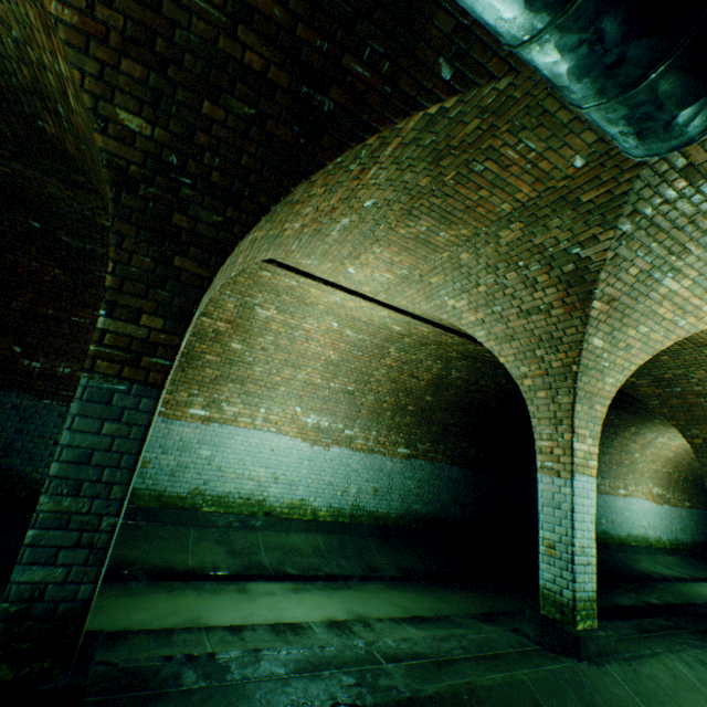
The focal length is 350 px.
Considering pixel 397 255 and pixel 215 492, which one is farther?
pixel 215 492

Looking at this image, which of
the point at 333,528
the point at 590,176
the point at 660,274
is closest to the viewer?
the point at 590,176

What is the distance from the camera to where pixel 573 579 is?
4.00 meters

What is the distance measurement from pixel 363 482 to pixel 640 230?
7057mm

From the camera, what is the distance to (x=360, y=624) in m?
4.47

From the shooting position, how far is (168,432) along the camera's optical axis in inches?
266

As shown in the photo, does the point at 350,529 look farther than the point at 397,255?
Yes

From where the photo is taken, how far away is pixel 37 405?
593cm

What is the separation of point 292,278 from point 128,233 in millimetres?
3464

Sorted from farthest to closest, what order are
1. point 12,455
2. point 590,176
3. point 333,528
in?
point 333,528 > point 12,455 > point 590,176

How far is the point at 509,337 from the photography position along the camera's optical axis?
501 cm

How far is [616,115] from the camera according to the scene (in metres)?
1.73

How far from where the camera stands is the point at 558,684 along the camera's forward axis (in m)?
3.25

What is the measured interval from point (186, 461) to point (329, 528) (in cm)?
337

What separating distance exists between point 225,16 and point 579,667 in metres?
6.13

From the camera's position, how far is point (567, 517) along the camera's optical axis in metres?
4.22

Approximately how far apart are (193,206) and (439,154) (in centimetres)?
211

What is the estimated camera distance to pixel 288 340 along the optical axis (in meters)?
7.46

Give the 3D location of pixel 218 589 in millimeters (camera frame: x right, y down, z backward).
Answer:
(-1972, 3438, -5152)

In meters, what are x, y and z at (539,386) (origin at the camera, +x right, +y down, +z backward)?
(2.53, 0.44, -4.80)

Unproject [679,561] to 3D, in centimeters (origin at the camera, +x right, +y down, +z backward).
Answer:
(1241, 792, -1344)

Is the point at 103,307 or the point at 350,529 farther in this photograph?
the point at 350,529

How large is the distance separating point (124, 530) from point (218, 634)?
10.6ft
